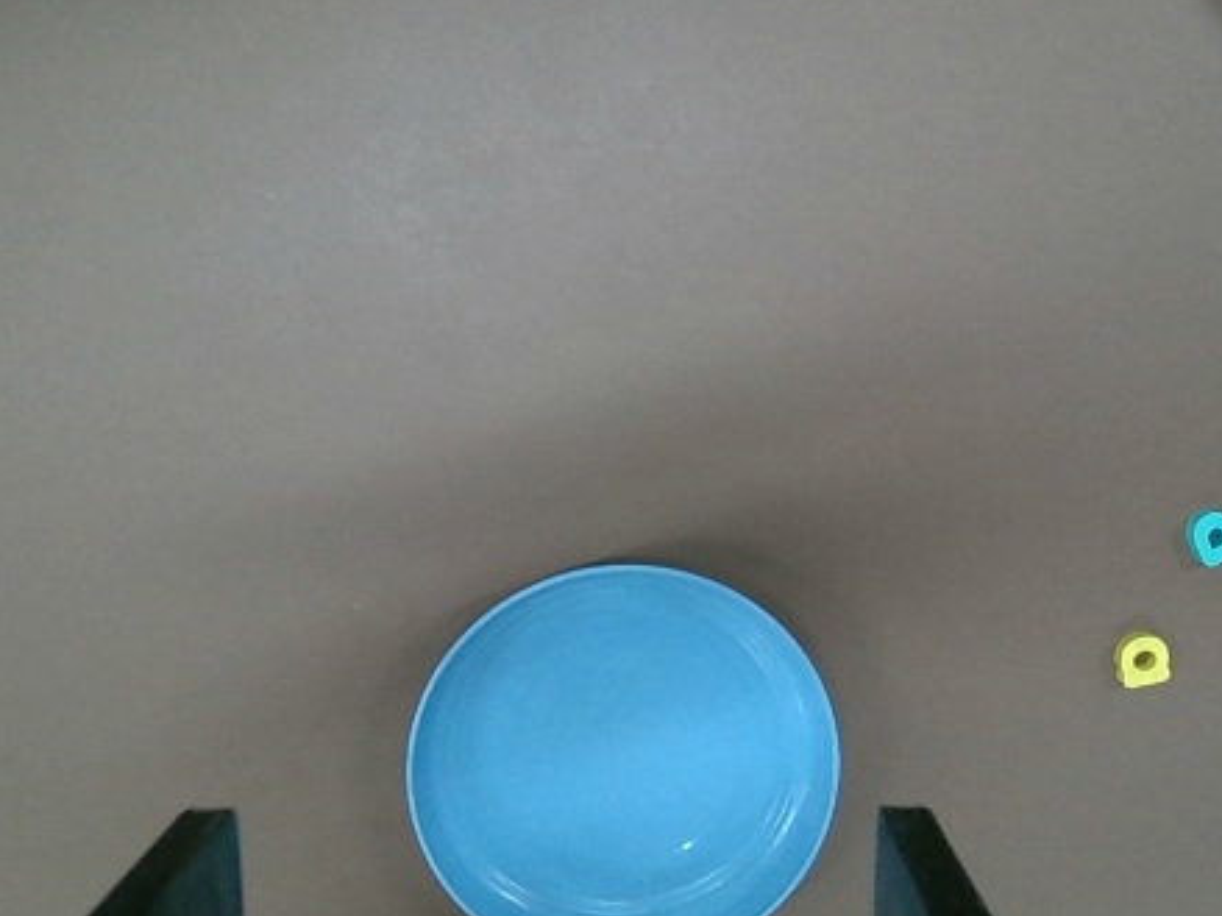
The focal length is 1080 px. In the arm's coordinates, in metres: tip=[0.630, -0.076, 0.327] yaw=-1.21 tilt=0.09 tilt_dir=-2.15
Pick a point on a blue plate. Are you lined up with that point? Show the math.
Blue plate: pixel (624, 739)
Spot straight below the gripper: (568, 444)
Error right in the picture ≈ 0.023 m
Error up in the picture ≈ -0.140 m
Picture right, in the arm's axes = (cos(yaw), sin(yaw)) = (cos(-1.21), sin(-1.21)) = (0.353, -0.936)
Picture up, in the arm's axes = (-sin(yaw), cos(yaw)) = (0.936, 0.353)
Move = error right · picture right + error up · picture up = 0.023 · (0.353, -0.936) + (-0.140) · (0.936, 0.353) = (-0.123, -0.071) m
Target = tip + move = (0.630, -0.076) + (-0.123, -0.071) = (0.507, -0.147) m
Distance to move = √((-0.123)² + (-0.071)²) = 0.142 m
Lined up (within 0.02 m)? 0.142 ≥ 0.02, so no
